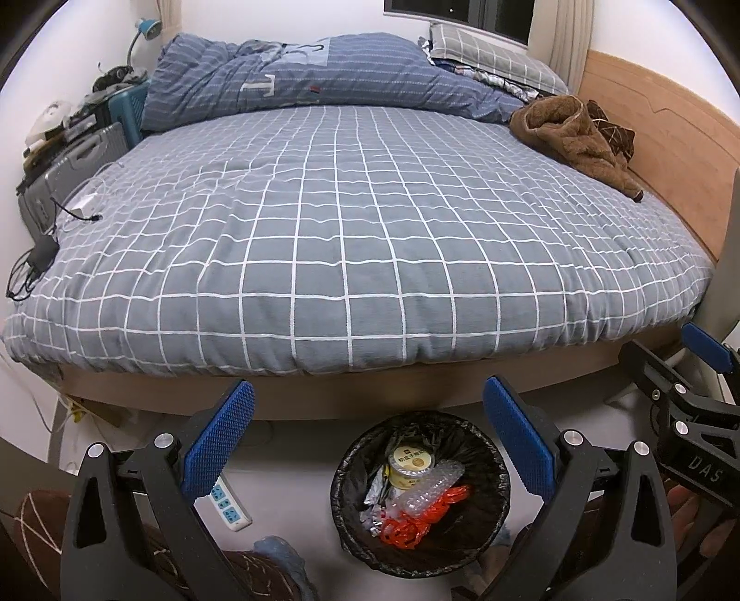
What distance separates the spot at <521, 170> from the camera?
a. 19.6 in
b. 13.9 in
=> a. 19.6 in
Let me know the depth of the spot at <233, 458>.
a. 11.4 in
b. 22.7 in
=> b. 22.7 in
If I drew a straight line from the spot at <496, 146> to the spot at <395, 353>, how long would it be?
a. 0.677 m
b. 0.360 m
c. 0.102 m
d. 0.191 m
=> a. 0.677 m
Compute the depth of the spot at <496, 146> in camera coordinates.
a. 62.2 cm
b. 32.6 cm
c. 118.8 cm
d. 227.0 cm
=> a. 62.2 cm
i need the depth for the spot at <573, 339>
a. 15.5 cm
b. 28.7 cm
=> b. 28.7 cm
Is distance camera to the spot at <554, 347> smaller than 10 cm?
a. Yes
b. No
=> b. No
